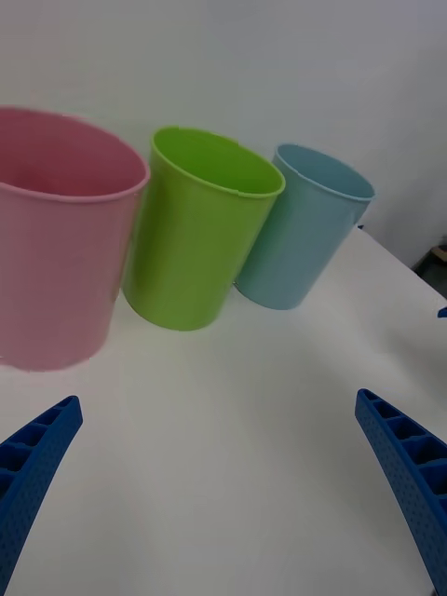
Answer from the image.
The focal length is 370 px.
Range to the point at (x=63, y=369) (millimetres)? Number only.
Answer:
408
What's the range from the camera to the point at (x=146, y=303) (millimetres)? Number only.
Answer:
486
How far does the point at (x=101, y=289) lie from the point of view of this shot (millimetres)? Number only.
Answer:
367
Depth reading at the point at (x=22, y=290) (millimetres)? Number only.
Answer:
317
